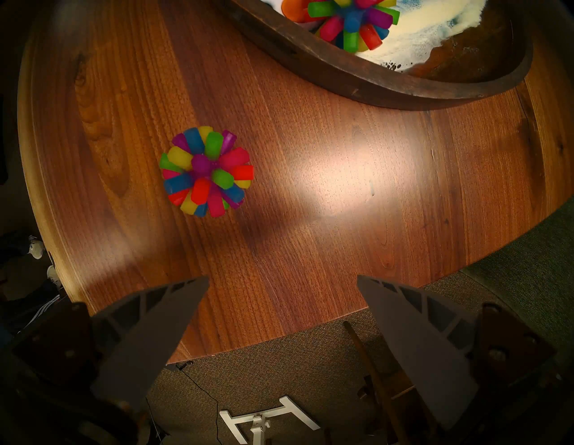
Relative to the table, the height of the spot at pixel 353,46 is 0.051 m.
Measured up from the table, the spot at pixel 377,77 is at 0.048 m.
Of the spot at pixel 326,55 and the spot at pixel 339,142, the spot at pixel 326,55 is higher.
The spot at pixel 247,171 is 0.041 m above the table.
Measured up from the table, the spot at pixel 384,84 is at 0.048 m.
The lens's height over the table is 0.219 m.
